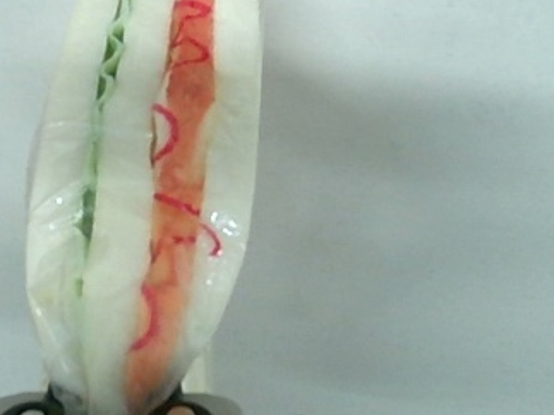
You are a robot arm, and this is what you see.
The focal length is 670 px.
What's the distance from my viewpoint to the tray located at <481, 162>? Report lengths in cm. -> 26.9
Say which is more distant from the camera: the sandwich located at <146, 184> or pixel <535, 31>. -> pixel <535, 31>
Report the depth value at pixel <273, 244>. Report lengths in cm. -> 27.6
Roughly how far is the sandwich located at <146, 184> from pixel <150, 160> in the actual scene? Report lengths in cm. -> 0.5
Depth-wise, which is further back, pixel <107, 311> or pixel <373, 319>? -> pixel <373, 319>
